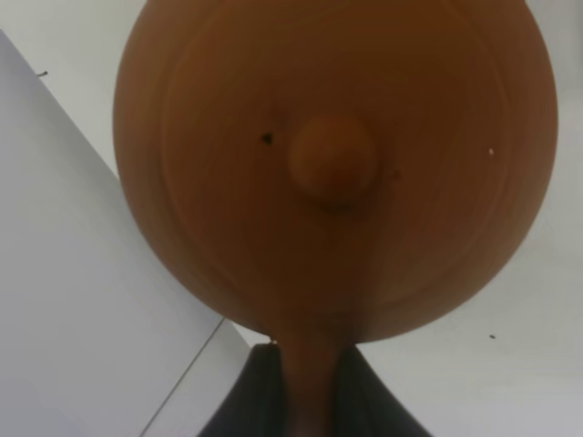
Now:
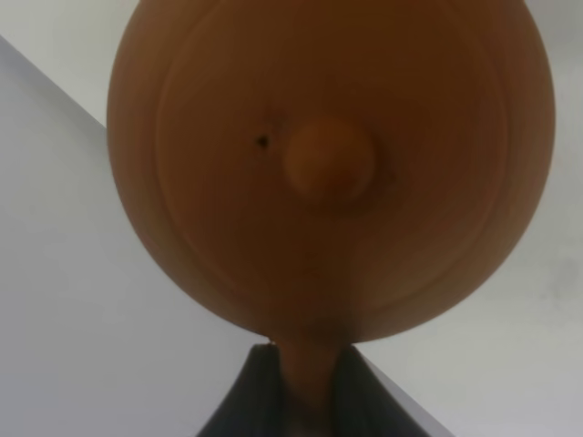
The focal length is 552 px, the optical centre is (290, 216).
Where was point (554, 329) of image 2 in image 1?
[441, 344]
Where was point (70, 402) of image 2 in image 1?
out of view
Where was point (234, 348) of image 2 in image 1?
[122, 330]
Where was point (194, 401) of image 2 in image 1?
[68, 379]
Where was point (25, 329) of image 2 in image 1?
out of view
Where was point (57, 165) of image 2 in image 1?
out of view
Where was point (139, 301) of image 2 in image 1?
[28, 262]
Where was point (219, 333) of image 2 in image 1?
[108, 312]
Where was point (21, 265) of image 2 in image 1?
out of view
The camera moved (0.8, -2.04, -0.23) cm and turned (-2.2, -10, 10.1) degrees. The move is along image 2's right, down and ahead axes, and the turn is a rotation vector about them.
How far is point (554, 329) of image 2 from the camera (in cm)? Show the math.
Same point in image 1: (441, 344)
Lens distortion: small
Corrected for the turn = (441, 344) rotated by (2.2, 10, -10.1) degrees = (569, 291)
Disparity in y = 291 - 329 = -38 px
Pixels from centre = 291 - 216 = 75 px
Depth = (focal length × move down - pixels from centre × move ahead) / disparity = (552 × (-2.04) - 75 × (-0.23)) / (-38) = (-1126.08 - (-17.25)) / (-38) = -1108.83 / (-38) = 29.2 cm
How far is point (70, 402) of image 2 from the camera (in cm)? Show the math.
Same point in image 1: out of view, so can't triangulate
Depth ≈ 39.0 cm
